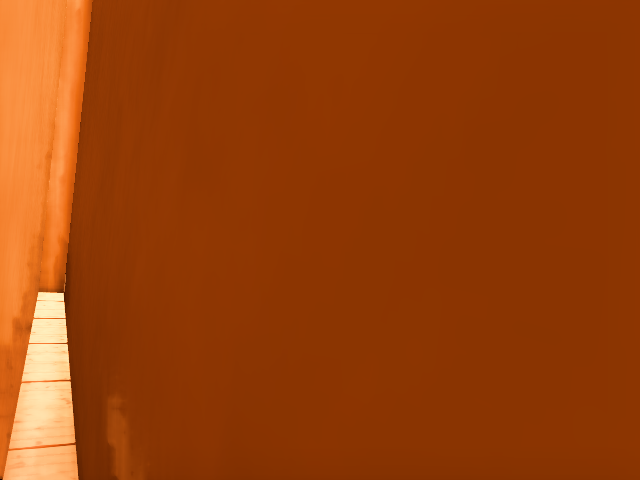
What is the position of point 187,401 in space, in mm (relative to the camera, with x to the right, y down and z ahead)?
(-80, 97, 306)

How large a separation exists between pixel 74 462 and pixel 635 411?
1.124m

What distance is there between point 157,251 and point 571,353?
1.287ft

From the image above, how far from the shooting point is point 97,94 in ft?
4.889

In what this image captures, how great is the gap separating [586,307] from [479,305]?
24mm

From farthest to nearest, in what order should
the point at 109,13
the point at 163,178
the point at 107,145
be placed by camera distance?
1. the point at 109,13
2. the point at 107,145
3. the point at 163,178

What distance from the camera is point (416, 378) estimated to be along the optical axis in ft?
0.402

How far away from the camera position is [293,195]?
196mm

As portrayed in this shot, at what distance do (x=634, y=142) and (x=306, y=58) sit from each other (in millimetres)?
139

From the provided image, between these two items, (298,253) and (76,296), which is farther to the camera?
(76,296)

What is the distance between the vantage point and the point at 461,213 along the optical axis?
0.114 meters

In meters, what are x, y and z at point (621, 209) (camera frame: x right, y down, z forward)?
(0.048, -0.005, 0.082)

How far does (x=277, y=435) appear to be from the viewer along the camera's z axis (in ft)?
0.621

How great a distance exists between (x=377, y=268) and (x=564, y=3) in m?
0.076

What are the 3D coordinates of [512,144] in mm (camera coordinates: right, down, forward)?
(39, -19, 103)

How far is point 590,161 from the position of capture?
0.087m

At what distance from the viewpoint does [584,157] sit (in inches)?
3.48

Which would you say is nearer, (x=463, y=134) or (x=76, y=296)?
(x=463, y=134)

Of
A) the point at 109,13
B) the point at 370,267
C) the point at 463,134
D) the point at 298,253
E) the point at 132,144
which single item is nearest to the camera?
the point at 463,134

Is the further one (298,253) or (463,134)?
(298,253)

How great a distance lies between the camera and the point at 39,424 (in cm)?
113.5

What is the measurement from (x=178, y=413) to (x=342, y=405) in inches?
8.12

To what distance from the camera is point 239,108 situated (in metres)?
0.266
